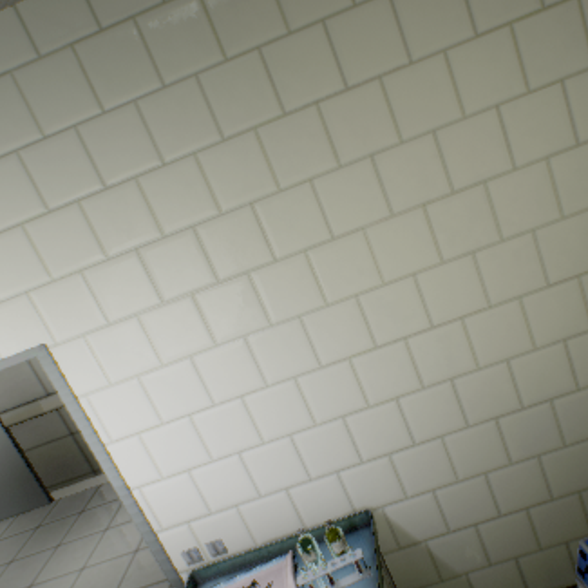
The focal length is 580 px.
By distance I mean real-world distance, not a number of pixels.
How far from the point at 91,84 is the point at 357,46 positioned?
0.99 meters

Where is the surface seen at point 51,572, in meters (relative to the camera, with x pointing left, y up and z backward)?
(2.05, -2.40, -5.13)

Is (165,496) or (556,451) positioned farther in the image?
(165,496)

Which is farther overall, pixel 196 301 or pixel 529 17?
pixel 196 301

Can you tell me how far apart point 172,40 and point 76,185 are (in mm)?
661

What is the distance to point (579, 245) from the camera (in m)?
2.23

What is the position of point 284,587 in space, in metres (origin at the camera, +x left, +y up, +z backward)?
(0.03, -1.25, -2.44)

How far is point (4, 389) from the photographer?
20.6 feet

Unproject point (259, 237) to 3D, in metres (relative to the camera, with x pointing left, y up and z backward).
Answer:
(0.13, 0.22, -2.34)

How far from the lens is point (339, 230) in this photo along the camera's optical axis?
7.56 feet

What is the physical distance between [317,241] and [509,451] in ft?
4.18

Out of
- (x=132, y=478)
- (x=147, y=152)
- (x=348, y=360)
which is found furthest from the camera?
(x=132, y=478)

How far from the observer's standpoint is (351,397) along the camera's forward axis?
249cm

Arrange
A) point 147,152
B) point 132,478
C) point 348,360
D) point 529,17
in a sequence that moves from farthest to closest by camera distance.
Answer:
point 132,478, point 348,360, point 147,152, point 529,17

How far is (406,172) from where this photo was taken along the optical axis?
222 cm

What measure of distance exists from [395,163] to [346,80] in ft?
1.15

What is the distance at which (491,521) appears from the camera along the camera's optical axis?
8.54 feet

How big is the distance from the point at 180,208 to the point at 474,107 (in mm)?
1194

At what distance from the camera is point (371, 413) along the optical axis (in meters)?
2.51

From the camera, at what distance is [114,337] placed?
8.25 feet

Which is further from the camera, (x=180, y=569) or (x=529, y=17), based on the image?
(x=180, y=569)

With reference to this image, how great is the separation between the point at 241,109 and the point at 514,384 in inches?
62.4

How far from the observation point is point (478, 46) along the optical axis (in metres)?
2.07
